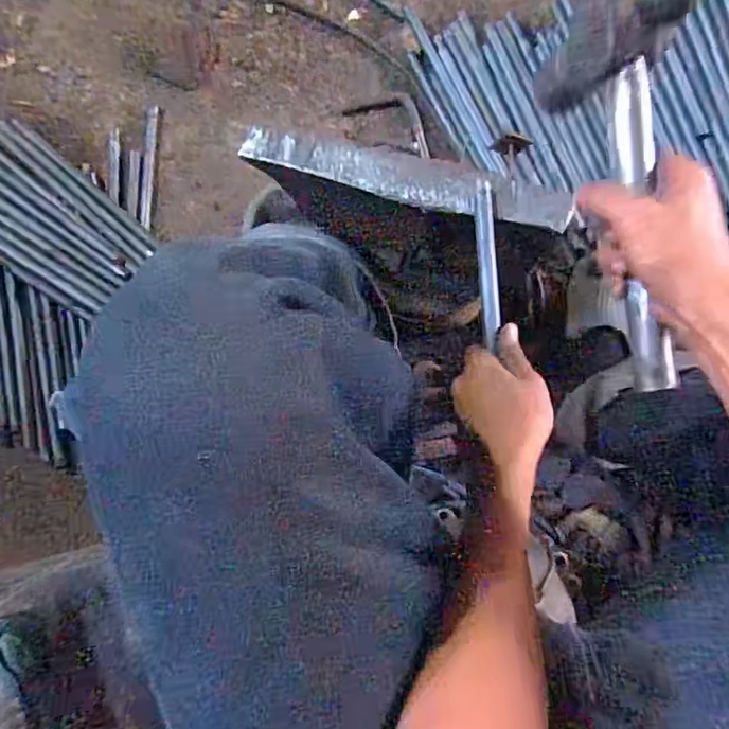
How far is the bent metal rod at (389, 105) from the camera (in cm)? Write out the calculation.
Endpoints: (341, 110), (430, 156)
Real span ~ 15.5 cm
Apparent span = sqrt((430 - 341)**2 + (156 - 110)**2) = 100 px
Focal length ~ 600 px
Depth = focal length * real span / apparent span = 600 * 15.5 / 100 = 93.0 cm
